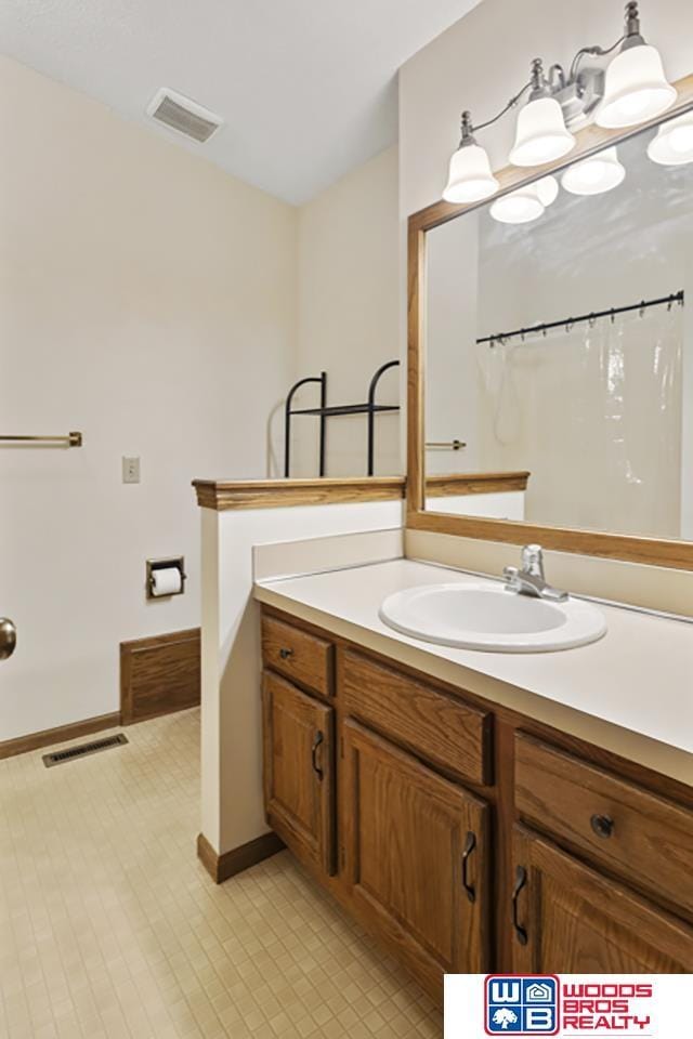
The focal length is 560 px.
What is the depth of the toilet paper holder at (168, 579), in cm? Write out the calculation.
Endpoints: (165, 559), (165, 598)
True size ≈ 17.6 cm
Size in the image = 598 - 559 = 39 px
Depth = focal length * true size / size in the image = 560 * 17.6 / 39 = 252.7 cm
